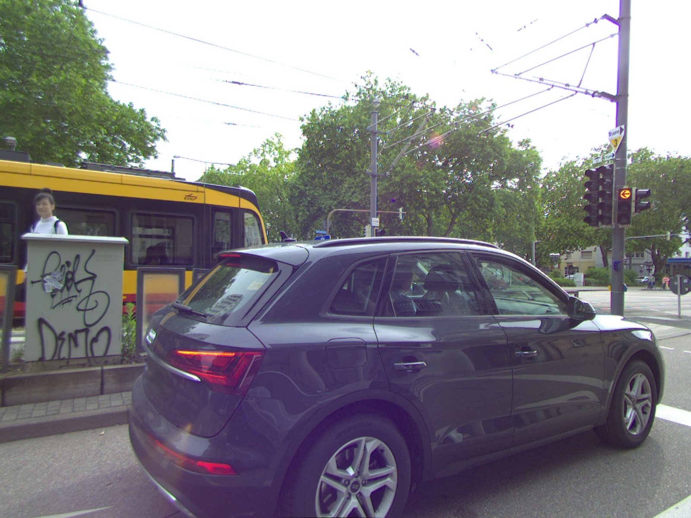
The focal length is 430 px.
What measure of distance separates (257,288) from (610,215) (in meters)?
10.6

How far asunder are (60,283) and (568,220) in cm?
8056

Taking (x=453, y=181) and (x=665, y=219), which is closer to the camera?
(x=453, y=181)

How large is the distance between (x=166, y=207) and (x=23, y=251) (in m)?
6.31

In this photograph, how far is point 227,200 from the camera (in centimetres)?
1081

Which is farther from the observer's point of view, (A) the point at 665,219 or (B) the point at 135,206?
(A) the point at 665,219

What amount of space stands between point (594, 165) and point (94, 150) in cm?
3162

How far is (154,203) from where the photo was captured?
9809 mm

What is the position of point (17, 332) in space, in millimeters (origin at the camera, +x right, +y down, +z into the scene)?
(-3006, 649, 3822)

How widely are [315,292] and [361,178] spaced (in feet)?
139

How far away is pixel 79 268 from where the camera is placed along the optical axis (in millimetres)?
4038

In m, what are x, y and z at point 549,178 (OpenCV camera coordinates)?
(36.58, -13.85, 77.38)

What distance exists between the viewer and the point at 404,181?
3578cm

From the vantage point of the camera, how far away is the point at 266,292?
2067 mm

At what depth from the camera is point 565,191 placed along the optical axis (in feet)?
244

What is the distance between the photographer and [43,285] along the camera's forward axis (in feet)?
12.8

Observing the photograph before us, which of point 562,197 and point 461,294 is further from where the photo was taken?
point 562,197

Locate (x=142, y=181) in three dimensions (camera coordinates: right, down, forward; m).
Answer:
(-4.66, -1.72, 9.67)

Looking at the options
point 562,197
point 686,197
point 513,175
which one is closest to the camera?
point 513,175

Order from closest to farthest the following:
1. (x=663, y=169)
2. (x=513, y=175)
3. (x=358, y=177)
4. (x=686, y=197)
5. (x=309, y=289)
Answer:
1. (x=309, y=289)
2. (x=358, y=177)
3. (x=513, y=175)
4. (x=663, y=169)
5. (x=686, y=197)

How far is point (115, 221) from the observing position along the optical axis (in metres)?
9.33

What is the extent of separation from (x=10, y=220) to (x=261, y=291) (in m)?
8.87

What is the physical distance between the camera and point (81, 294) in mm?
4079
